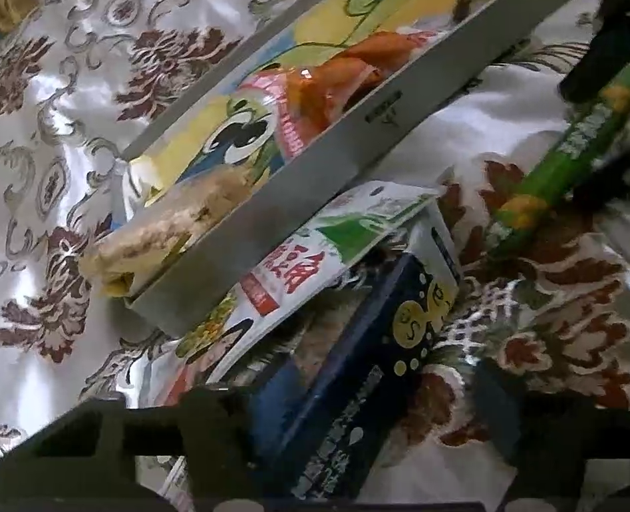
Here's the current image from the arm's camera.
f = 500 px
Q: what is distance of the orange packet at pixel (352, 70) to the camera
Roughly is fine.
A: 256 mm.
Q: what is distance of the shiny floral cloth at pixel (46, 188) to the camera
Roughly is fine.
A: 496 mm.
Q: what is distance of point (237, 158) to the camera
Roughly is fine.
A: 367 mm.
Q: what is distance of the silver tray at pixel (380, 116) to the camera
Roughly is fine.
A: 252 mm.
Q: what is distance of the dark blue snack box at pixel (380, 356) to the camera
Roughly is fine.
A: 152 mm.
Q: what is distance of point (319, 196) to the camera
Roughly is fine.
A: 260 mm.
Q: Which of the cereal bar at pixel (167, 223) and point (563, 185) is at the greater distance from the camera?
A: The cereal bar at pixel (167, 223).
